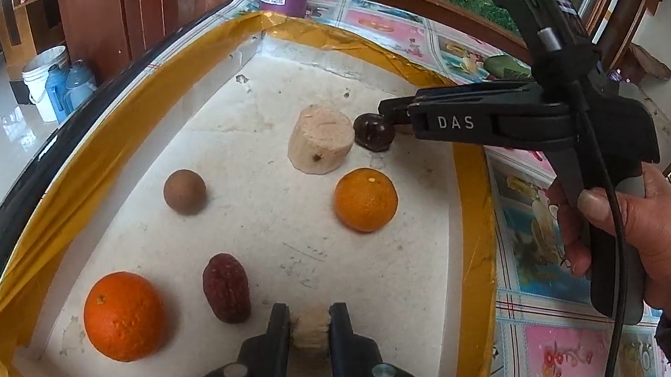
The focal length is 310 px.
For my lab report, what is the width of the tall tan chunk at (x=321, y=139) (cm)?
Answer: 3.3
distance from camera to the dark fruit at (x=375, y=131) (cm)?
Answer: 18.4
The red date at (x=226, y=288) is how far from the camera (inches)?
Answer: 4.6
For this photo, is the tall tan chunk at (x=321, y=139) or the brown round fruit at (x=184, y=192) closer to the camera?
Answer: brown round fruit
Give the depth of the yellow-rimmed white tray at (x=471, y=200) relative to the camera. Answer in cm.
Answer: 15.4
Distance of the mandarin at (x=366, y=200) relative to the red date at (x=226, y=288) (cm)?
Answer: 7.4
